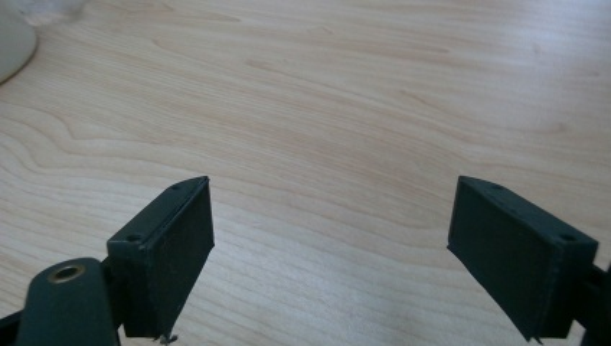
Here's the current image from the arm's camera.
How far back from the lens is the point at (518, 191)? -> It's roughly 6.4 in from the lens.
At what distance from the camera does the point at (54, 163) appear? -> Approximately 7.4 in.
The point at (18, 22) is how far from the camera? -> Roughly 9.7 in from the viewpoint.
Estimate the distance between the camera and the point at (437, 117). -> Somewhere near 7.6 in.
